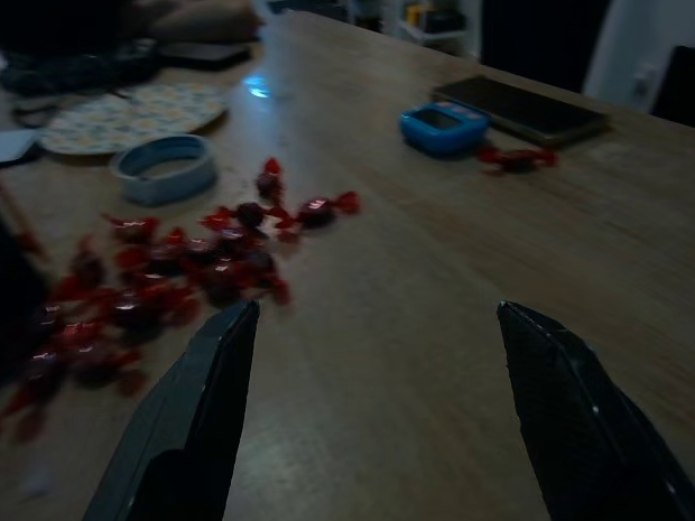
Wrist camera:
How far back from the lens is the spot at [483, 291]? The spot at [483, 291] sits about 0.236 meters away.
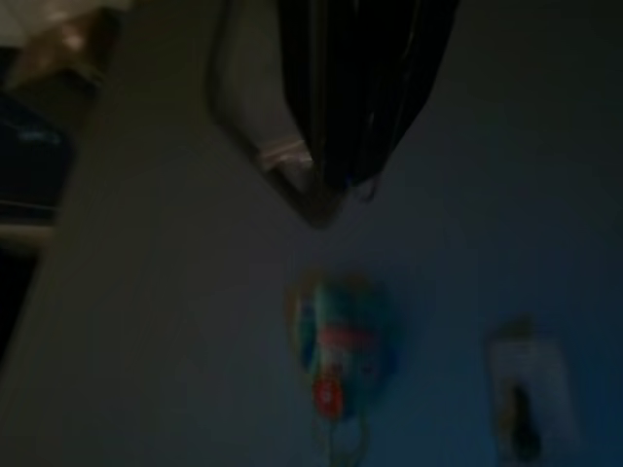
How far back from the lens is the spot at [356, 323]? The spot at [356, 323] sits about 0.292 meters away.
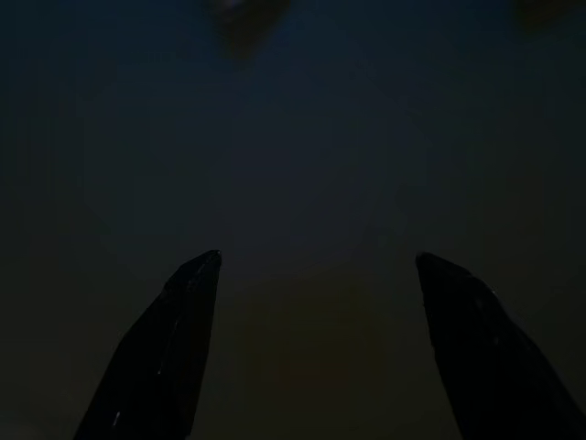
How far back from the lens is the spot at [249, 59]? The spot at [249, 59] sits about 0.204 meters away.
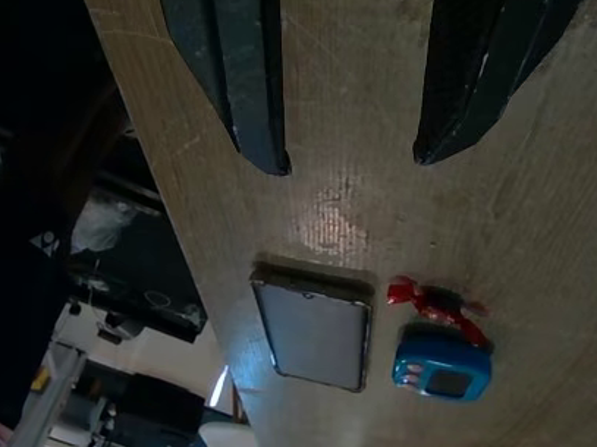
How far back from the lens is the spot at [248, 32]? The spot at [248, 32] sits about 0.071 meters away.
